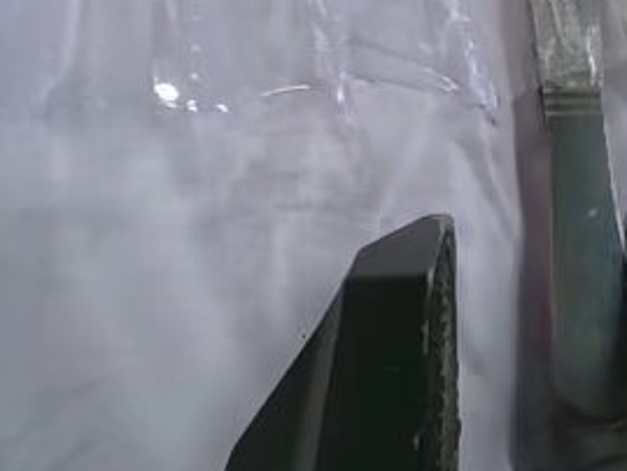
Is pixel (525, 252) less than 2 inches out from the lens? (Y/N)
N.
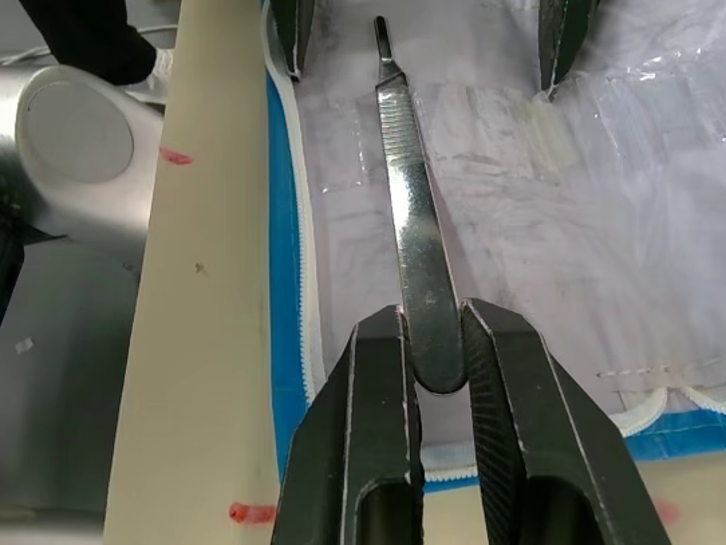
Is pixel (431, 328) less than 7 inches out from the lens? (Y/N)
Y.
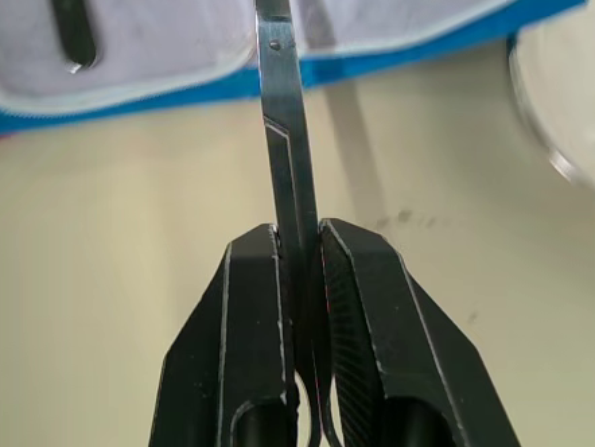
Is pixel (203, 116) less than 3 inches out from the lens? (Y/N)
N.
